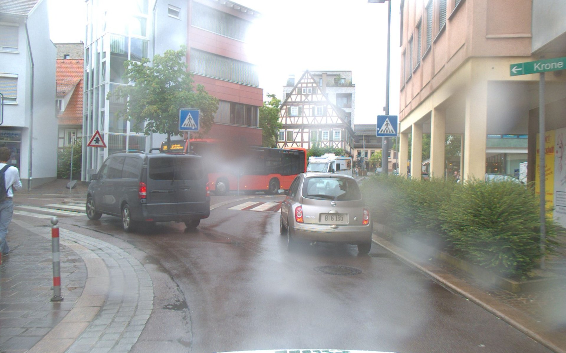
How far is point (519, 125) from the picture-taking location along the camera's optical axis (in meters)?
17.6

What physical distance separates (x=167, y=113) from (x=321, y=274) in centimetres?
1273

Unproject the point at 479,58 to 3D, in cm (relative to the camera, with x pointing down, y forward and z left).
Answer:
(-214, 925, -373)

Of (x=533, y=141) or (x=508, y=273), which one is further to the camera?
(x=533, y=141)

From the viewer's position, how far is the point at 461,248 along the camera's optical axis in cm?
743

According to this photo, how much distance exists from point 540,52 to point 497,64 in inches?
31.3

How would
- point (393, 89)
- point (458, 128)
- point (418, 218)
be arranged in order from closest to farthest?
point (418, 218), point (393, 89), point (458, 128)

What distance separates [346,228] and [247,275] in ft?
7.87

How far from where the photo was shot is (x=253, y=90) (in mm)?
36216

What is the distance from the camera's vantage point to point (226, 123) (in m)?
34.5

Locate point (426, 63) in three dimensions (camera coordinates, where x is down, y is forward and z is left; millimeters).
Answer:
(-3349, 15107, -4416)

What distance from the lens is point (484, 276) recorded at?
6.84 m

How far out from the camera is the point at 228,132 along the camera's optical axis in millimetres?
34449

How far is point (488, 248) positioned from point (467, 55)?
4776 millimetres

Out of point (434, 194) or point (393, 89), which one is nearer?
point (434, 194)

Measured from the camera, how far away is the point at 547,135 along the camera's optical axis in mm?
12559

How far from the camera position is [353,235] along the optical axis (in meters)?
8.73

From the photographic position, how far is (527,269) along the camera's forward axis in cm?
633

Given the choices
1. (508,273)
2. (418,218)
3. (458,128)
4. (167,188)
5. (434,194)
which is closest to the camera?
(508,273)

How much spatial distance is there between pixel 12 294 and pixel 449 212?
5963 mm

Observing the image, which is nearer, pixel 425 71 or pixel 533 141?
pixel 533 141

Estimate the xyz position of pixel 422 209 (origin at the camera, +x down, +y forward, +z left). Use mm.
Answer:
(636, 8877, -2525)

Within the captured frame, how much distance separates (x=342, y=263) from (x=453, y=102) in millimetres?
6010
